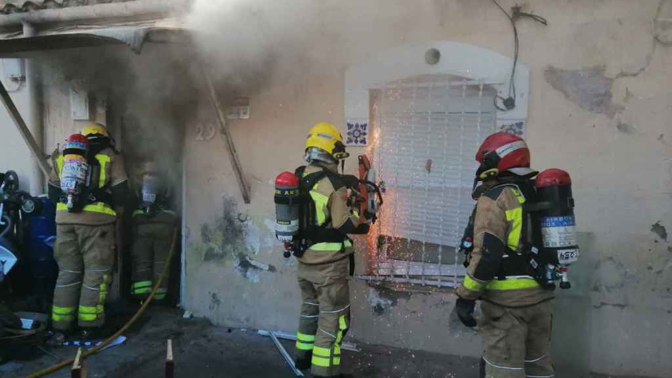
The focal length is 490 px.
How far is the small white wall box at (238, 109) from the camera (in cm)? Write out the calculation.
Edges: (226, 110), (250, 110)
Real size ≈ 27.3 cm
Apparent size = 250 − 226 = 24 px
Distance = focal length × real size / apparent size = 490 × 27.3 / 24 = 557.4 cm
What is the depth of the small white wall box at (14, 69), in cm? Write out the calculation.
Edges: (2, 69), (24, 69)
Real size ≈ 28.4 cm
Apparent size = 24 − 2 = 22 px
Distance = focal length × real size / apparent size = 490 × 28.4 / 22 = 632.5 cm
